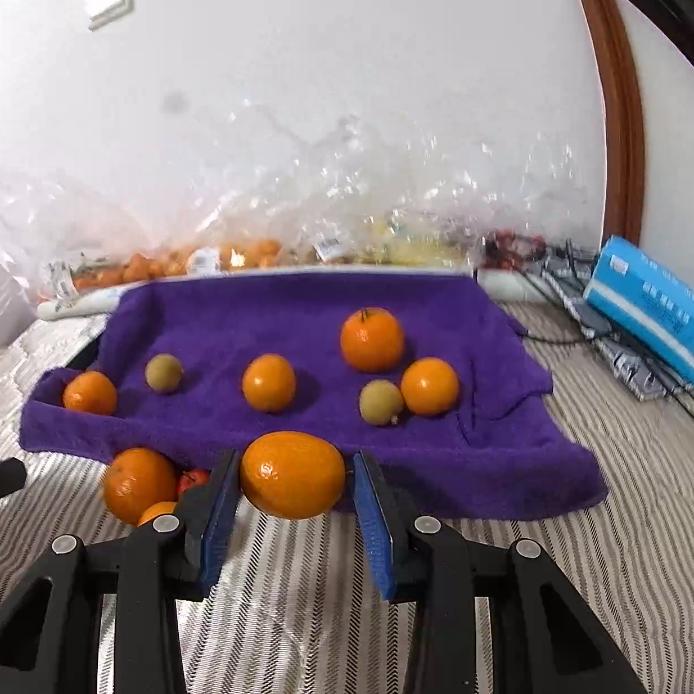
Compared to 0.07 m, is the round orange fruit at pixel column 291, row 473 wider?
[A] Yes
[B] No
B
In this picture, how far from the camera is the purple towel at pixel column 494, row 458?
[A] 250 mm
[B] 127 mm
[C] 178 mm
B
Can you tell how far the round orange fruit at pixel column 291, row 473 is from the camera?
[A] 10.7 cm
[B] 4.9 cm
A
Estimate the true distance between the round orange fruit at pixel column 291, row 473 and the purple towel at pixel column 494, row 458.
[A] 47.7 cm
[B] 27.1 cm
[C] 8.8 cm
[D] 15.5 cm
C
